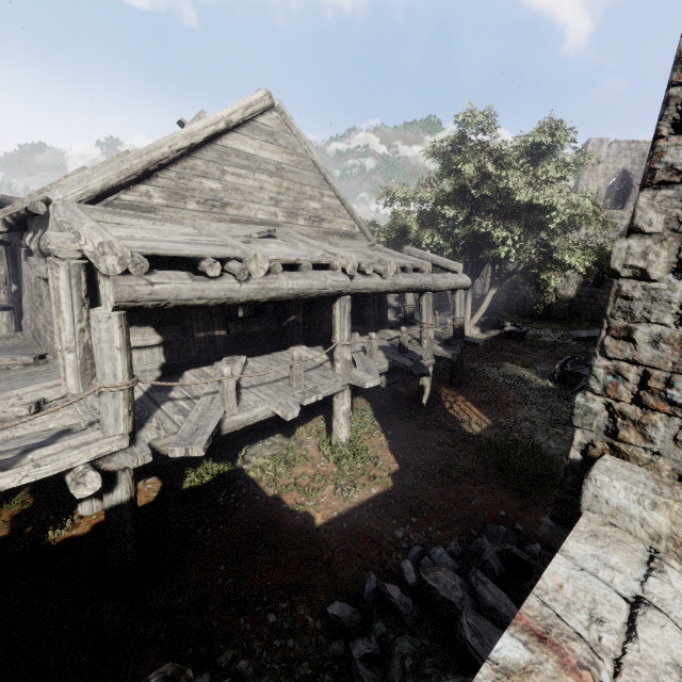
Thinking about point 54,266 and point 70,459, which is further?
point 54,266

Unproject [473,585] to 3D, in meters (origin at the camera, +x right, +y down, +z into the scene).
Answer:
(1.76, 3.24, 4.52)

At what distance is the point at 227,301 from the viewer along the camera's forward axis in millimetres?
5637

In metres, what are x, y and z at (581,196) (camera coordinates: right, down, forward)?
(9.76, -5.86, 13.84)

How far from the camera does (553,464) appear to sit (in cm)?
754

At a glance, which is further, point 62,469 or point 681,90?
point 62,469

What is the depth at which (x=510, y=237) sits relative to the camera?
52.7 ft

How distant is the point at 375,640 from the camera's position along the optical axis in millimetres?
4012

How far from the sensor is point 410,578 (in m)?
4.67

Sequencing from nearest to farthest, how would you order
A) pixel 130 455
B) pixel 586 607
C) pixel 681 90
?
pixel 586 607
pixel 681 90
pixel 130 455

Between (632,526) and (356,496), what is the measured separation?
206 inches

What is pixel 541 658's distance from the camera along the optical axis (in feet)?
5.10

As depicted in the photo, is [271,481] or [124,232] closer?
[124,232]

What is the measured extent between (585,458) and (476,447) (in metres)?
6.32

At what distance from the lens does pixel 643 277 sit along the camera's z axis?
103 inches

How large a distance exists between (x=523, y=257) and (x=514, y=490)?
12.6 meters

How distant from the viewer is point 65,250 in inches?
221

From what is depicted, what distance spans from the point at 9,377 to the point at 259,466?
16.6 ft

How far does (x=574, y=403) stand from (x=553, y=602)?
177 centimetres

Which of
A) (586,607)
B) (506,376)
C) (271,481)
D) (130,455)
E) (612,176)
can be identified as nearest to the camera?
(586,607)

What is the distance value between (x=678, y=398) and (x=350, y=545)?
5052 millimetres

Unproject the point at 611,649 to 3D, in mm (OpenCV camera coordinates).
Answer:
(1319, 1506, 1665)

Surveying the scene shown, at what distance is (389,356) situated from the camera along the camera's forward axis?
31.7 feet
